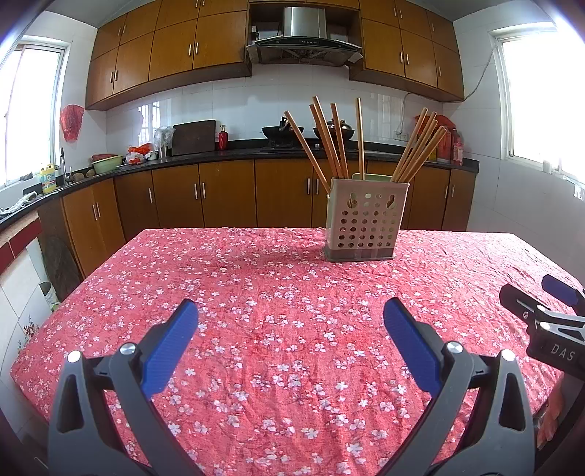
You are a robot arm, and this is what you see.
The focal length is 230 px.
Subtracting the depth of point (407, 180) from that of point (99, 222) gives 83.8 cm.
Comparing how far point (184, 287) and the beige perforated utensil holder near (366, 220) are from the camera, the nearer is point (184, 287).
In camera coordinates, point (158, 315) has a depth of 24.2 cm.
